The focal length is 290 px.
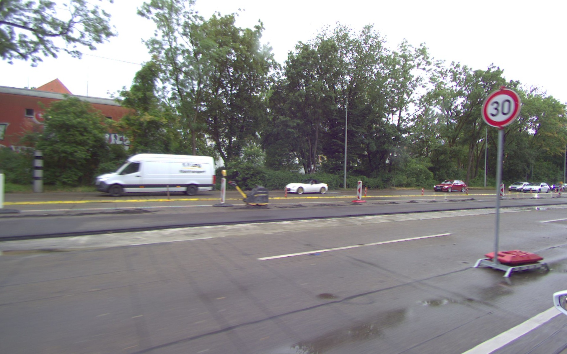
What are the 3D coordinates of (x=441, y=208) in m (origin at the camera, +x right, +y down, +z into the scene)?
(7.81, 1.41, 14.56)

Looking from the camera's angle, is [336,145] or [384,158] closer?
[336,145]

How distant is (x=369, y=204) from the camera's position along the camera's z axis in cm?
1445

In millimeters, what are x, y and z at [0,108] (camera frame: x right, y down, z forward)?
(-22635, -5365, 23049)

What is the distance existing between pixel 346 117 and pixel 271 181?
1269 cm

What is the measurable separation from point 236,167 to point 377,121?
21.6 metres

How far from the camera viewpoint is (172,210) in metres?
10.7

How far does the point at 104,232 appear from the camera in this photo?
23.9ft

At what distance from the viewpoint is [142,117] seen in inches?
793

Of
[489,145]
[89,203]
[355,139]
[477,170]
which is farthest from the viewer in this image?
[489,145]

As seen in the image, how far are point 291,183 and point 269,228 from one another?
1627cm

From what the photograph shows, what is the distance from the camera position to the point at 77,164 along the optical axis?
20.7 meters

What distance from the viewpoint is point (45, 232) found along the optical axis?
7014mm

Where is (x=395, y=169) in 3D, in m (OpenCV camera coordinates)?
(15.83, -1.36, 41.73)

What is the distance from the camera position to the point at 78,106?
18.3m

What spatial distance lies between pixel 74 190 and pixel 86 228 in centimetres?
1372

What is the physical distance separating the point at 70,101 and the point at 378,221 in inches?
770

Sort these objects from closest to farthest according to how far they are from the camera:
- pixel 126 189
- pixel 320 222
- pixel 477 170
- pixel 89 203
pixel 320 222 → pixel 89 203 → pixel 126 189 → pixel 477 170

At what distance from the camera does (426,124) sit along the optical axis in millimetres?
48449

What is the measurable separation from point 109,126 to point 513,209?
84.0ft

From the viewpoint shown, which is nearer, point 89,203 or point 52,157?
point 89,203

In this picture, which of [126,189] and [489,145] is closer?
[126,189]

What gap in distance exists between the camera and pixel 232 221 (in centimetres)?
920
